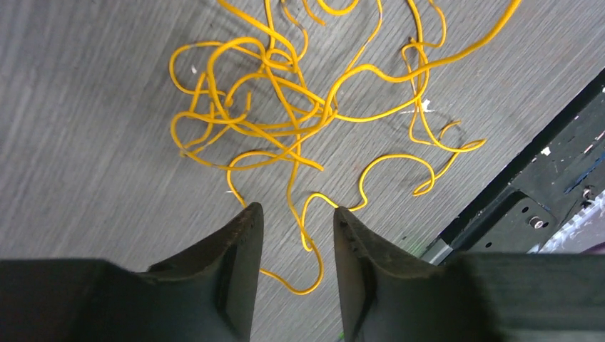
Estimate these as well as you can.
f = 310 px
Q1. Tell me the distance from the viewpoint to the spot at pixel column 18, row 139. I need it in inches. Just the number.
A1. 5.3

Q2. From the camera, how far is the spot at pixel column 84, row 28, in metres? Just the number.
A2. 0.121

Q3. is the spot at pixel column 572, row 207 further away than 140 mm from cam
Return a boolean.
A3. True

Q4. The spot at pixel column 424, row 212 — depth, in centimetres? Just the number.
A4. 23.1

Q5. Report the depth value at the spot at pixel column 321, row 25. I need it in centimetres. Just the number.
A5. 14.4

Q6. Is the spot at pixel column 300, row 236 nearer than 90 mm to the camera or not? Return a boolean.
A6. False

